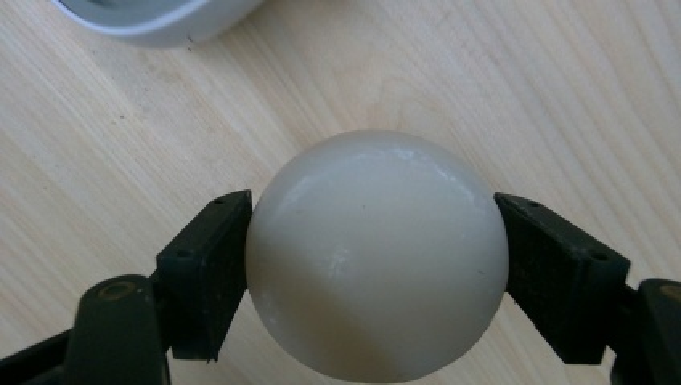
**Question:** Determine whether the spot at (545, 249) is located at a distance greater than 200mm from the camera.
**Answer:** Nope

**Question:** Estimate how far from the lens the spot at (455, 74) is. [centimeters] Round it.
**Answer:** 16

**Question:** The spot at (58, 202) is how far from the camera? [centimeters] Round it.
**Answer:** 16

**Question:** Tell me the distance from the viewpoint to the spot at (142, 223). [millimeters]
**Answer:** 167

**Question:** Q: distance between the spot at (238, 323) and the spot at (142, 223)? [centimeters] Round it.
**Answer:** 7

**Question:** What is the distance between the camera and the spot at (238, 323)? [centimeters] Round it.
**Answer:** 18

